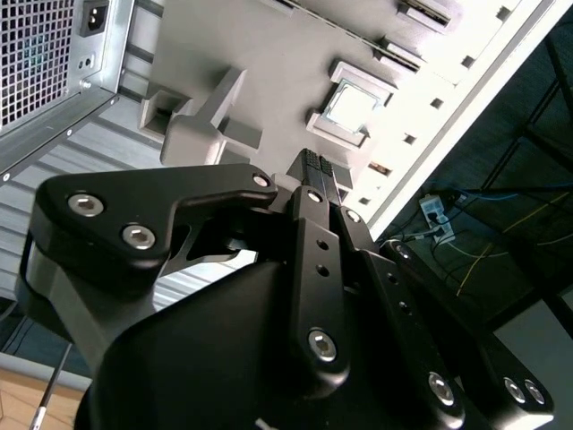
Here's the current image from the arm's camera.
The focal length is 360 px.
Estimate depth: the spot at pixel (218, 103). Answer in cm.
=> From the viewpoint of this photo, the spot at pixel (218, 103) is 23.1 centimeters away.
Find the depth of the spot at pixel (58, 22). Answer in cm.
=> From where the picture was taken, the spot at pixel (58, 22) is about 21.9 centimeters away.
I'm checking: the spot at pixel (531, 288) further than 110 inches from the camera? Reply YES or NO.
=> NO
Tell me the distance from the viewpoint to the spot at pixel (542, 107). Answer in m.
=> From where the picture was taken, the spot at pixel (542, 107) is about 1.108 meters away.
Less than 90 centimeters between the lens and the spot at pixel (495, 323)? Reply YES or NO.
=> NO
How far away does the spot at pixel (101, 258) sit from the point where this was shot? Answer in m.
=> The spot at pixel (101, 258) has a depth from the camera of 0.068 meters.
